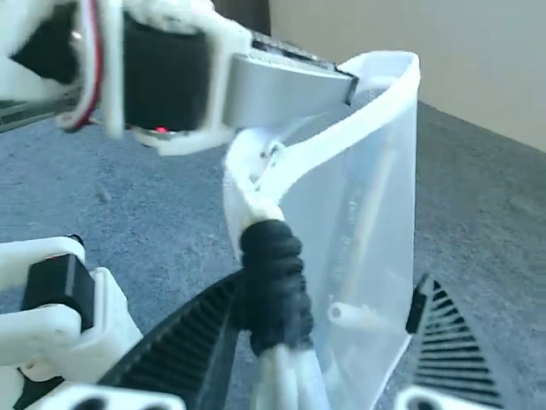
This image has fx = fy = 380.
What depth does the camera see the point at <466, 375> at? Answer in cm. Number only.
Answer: 7.9
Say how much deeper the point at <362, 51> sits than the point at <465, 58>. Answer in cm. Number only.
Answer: 13.0
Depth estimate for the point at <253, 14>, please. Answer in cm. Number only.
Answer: 79.6
